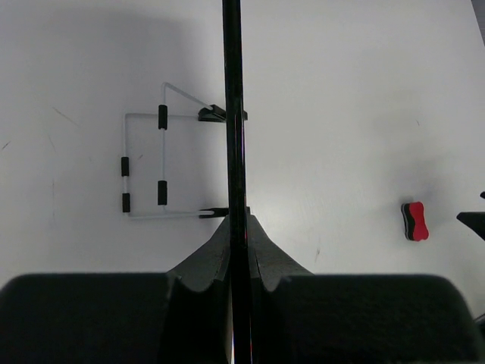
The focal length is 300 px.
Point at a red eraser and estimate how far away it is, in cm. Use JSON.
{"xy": [413, 211], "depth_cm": 54.9}
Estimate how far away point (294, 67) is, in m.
0.528
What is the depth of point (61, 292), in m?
0.033
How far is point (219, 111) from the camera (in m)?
0.439
